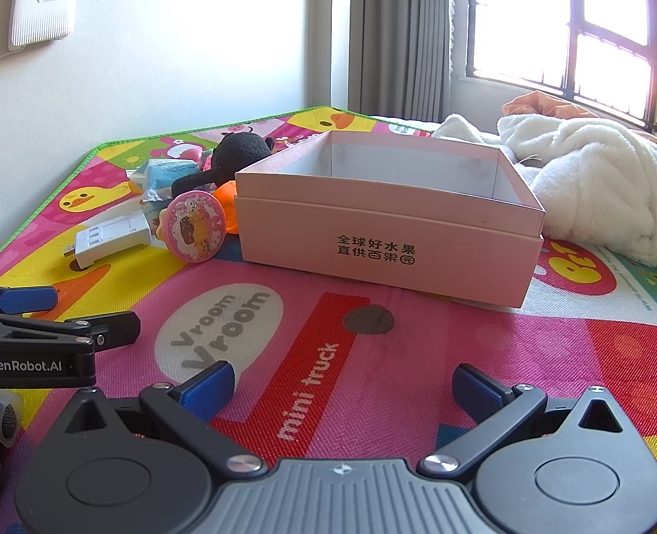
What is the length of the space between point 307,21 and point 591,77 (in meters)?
1.788

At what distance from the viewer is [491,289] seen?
0.184m

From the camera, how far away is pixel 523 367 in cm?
14.9

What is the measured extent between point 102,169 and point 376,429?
1.979 feet

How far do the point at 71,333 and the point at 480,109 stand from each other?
7.074ft

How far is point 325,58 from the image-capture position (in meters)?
1.203

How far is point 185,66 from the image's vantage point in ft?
2.185

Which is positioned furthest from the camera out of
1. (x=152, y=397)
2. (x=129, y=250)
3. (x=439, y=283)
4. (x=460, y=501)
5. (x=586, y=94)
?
(x=586, y=94)

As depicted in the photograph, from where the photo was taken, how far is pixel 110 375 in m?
0.140

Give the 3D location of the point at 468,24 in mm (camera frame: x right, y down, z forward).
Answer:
(830, -1512, 1510)

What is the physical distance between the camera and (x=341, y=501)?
0.045 meters

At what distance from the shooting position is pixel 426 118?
178.2 centimetres

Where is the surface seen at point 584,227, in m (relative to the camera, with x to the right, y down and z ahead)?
(0.258, -0.045, 0.264)

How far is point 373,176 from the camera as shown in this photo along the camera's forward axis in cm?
36.8

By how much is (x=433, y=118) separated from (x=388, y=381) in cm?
196.2

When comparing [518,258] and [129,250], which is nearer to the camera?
[518,258]

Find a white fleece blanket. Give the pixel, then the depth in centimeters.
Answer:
(607, 195), 24.9 centimeters

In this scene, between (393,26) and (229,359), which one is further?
(393,26)

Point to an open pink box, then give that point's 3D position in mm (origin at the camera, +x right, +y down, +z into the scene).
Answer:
[383,248], at (33, -11, 198)
